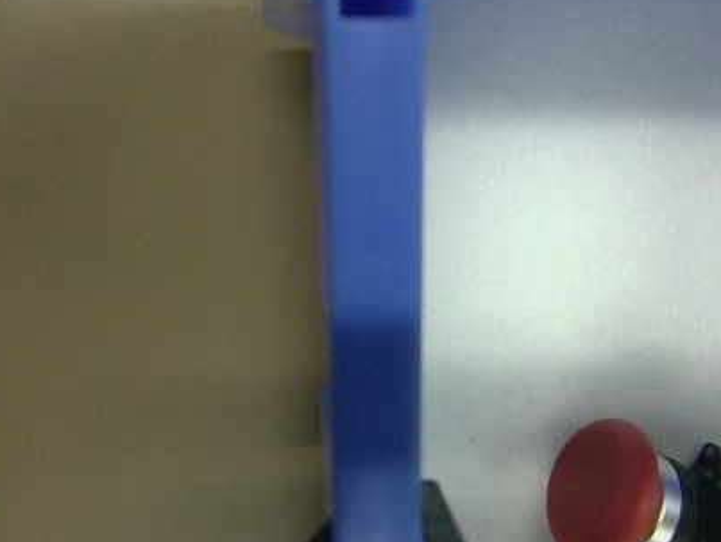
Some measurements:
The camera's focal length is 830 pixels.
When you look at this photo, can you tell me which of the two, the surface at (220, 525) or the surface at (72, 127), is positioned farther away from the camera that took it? surface at (220, 525)
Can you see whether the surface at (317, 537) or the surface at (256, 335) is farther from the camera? surface at (256, 335)
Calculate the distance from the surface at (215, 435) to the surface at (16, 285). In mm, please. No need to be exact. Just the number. 85
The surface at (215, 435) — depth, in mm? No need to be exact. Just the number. 293
